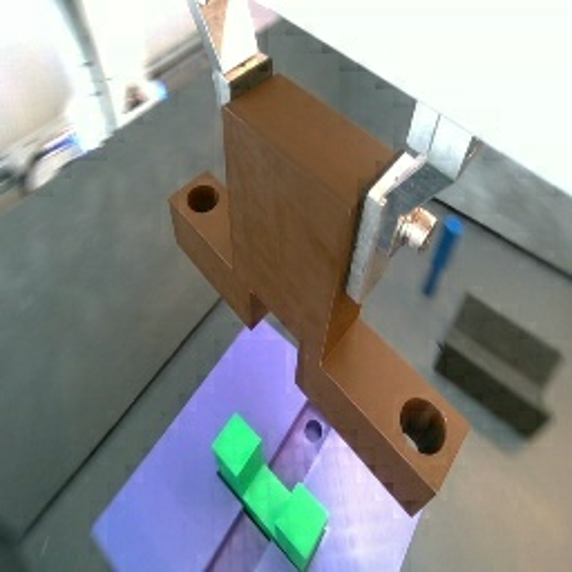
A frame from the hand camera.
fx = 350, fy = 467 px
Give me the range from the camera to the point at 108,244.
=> Roughly 0.409 m.
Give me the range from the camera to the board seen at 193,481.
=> Roughly 0.332 m.
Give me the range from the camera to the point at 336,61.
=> Roughly 0.645 m.
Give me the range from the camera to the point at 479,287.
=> Roughly 0.511 m.
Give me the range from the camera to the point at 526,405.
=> Roughly 0.377 m.
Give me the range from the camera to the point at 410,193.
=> Roughly 0.102 m.
